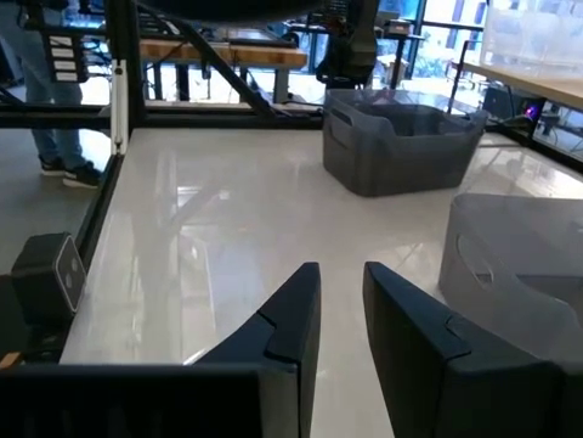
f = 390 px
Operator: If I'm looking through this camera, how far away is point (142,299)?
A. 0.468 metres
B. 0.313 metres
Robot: B.
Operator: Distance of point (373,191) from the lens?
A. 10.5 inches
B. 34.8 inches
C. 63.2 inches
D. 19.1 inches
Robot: D.
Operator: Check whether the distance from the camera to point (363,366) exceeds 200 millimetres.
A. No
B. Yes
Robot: B.
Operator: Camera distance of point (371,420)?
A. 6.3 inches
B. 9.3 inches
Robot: B.
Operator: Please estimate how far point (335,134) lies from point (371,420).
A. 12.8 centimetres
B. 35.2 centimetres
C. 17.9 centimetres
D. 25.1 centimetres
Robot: B.
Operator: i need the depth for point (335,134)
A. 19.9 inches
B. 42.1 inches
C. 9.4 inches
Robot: A.
